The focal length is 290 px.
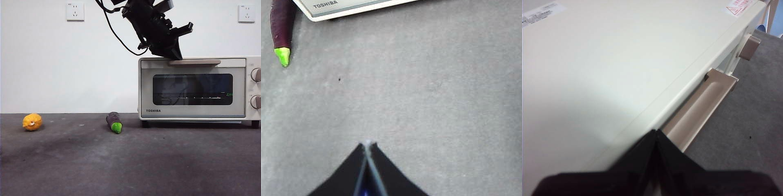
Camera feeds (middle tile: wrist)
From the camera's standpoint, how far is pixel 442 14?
412 mm

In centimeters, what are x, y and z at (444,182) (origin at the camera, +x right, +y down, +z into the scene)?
(5.4, 8.8, 30.9)

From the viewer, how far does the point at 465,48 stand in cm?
37.4

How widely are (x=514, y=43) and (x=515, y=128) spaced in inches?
4.20

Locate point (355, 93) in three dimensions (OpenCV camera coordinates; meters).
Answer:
(-0.050, -0.006, 0.402)

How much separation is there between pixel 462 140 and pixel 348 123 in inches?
5.80

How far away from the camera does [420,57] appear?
391 mm

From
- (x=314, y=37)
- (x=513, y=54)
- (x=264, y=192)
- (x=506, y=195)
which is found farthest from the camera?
(x=314, y=37)

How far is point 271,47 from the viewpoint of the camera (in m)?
0.514

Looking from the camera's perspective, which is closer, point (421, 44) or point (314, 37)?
point (421, 44)

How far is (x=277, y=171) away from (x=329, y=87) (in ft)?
0.445

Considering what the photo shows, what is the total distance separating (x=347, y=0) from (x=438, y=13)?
0.133 metres

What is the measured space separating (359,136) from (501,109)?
0.553 ft

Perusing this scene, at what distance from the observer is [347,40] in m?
0.454

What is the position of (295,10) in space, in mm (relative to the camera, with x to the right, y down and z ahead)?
(-178, -163, 528)

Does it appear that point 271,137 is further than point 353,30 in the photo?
No

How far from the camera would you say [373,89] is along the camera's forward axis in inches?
15.51

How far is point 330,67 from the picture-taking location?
44.1 centimetres

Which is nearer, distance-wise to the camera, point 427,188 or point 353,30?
point 427,188

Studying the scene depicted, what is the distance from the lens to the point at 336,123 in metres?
0.389

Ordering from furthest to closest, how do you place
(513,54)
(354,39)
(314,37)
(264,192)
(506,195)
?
(314,37) > (354,39) > (264,192) > (513,54) > (506,195)

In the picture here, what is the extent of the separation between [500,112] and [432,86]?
0.273 feet

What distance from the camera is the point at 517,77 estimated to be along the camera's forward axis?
334 millimetres
